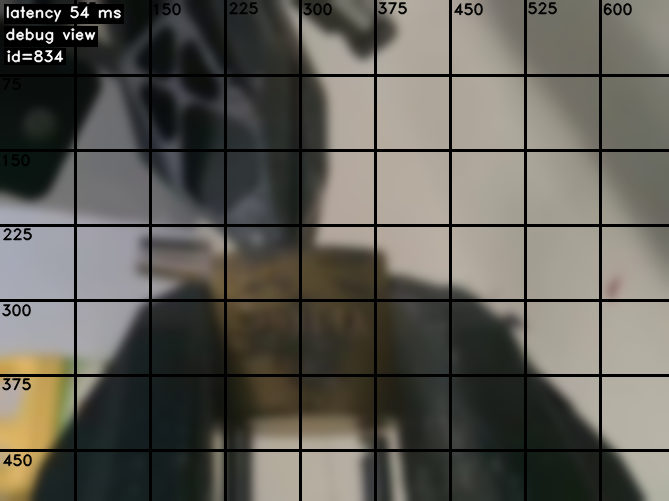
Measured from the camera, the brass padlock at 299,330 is 0.09 m away.
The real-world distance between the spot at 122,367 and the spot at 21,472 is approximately 0.56 m.
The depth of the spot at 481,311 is 0.08 m.
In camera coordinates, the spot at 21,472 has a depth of 0.56 m.
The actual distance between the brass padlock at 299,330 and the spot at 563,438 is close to 0.03 m.
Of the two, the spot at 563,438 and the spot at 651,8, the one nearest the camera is the spot at 563,438.
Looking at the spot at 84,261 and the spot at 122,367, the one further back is the spot at 84,261.
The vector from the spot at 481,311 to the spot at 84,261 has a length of 0.77 m.
